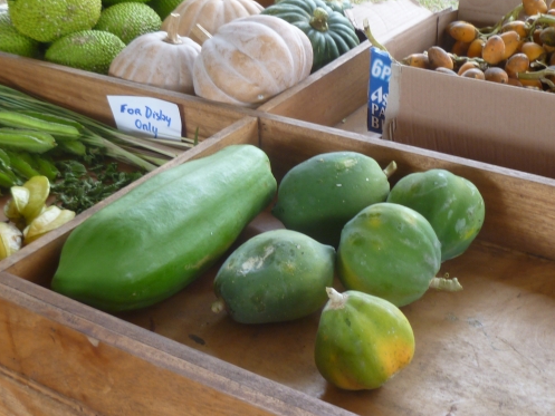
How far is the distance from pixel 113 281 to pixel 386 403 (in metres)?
0.36

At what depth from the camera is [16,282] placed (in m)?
0.97

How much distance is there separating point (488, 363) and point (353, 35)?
0.98 meters

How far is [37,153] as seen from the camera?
1544 mm

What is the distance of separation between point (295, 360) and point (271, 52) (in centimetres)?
66

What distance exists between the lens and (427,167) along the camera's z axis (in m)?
1.25

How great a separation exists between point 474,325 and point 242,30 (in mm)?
724

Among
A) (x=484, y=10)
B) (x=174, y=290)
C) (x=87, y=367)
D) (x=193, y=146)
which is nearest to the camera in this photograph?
(x=87, y=367)

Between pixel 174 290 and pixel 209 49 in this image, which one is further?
pixel 209 49

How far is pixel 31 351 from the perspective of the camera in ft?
3.18

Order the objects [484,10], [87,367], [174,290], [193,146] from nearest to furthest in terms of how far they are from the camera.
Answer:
[87,367] → [174,290] → [193,146] → [484,10]

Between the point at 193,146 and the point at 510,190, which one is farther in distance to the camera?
the point at 193,146

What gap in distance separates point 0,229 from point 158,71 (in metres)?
0.48

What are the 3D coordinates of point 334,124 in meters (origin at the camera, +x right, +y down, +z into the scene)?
(0.12, -0.17, 1.70)

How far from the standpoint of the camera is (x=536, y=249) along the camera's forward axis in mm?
1220

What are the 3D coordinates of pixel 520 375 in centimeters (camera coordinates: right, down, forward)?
(29, 20, 99)

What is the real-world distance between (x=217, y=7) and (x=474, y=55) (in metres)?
0.61

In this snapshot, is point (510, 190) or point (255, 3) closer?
point (510, 190)

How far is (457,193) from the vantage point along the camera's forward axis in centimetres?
111

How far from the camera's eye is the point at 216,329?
3.55ft

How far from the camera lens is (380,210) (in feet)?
3.39

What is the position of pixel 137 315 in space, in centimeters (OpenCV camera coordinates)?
(-19, 15, 111)

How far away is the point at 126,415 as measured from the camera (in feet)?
3.03
